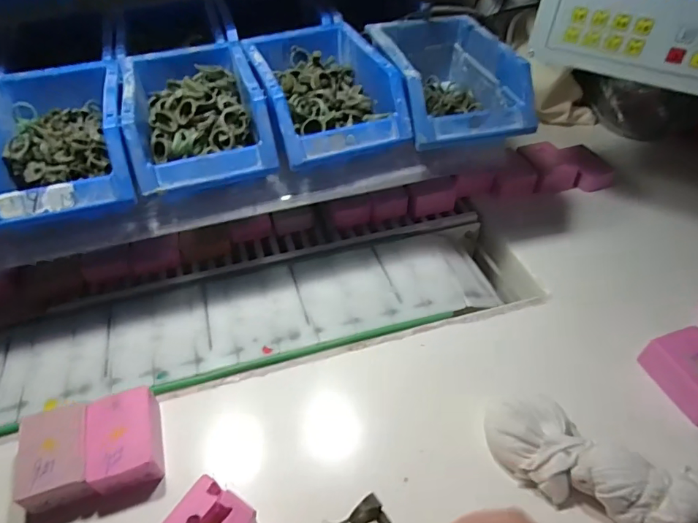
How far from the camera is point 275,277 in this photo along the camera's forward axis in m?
0.507

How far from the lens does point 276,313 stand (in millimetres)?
470

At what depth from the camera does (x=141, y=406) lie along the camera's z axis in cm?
37.1

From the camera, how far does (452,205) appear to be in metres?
0.580

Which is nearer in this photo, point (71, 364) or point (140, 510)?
point (140, 510)

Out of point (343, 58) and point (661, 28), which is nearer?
point (661, 28)

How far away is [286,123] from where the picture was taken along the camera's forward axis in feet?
1.363

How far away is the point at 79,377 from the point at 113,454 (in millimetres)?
109

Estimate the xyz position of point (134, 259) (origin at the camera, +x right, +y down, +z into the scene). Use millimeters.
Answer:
(-242, -2, 516)

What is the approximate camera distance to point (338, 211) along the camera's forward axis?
562mm

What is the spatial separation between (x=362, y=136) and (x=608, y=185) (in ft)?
1.218

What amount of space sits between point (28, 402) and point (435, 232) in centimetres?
44.9

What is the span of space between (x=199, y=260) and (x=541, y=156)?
1.481 ft

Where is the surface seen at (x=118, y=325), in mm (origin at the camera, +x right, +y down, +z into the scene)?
(-231, 64, 457)

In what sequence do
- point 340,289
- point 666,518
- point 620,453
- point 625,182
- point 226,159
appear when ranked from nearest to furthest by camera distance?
point 666,518, point 620,453, point 226,159, point 340,289, point 625,182

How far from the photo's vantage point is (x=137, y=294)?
1.613ft

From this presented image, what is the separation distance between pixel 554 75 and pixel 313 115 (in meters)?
0.371

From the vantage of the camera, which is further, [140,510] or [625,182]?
[625,182]

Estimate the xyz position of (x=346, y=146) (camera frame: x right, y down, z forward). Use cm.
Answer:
(-0.3, -10.8, 43.8)

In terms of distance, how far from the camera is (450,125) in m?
0.447

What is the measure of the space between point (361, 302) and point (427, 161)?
15.7cm

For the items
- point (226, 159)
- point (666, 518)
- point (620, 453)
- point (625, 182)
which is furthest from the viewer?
point (625, 182)

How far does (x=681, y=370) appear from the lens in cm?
39.4
